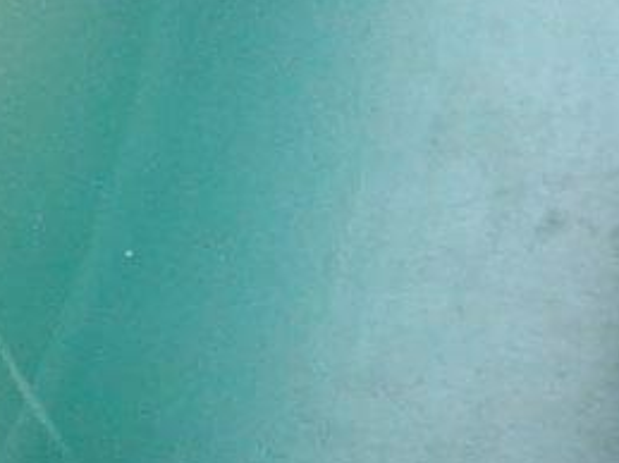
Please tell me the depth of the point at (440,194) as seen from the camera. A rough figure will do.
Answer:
about 34 centimeters
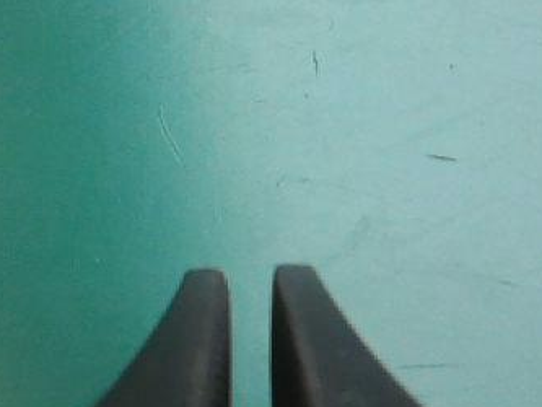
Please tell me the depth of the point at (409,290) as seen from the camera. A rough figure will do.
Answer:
about 23 centimeters
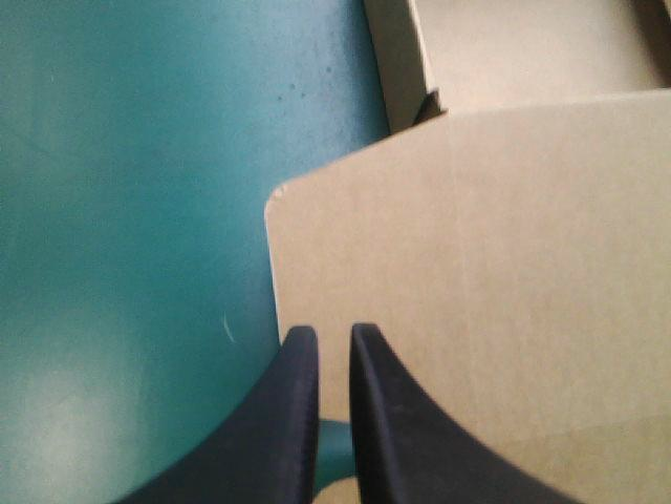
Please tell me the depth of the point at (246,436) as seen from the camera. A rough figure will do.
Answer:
about 7 centimeters
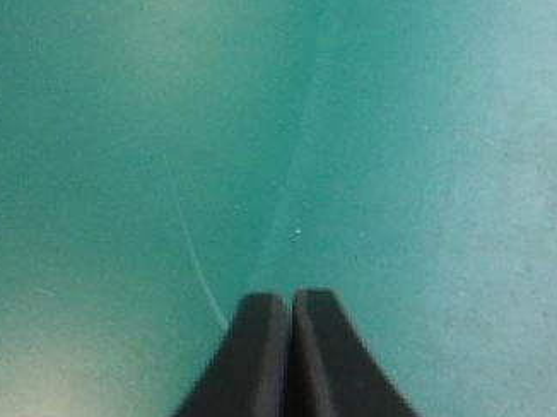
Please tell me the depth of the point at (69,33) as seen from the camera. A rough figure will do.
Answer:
about 39 centimeters
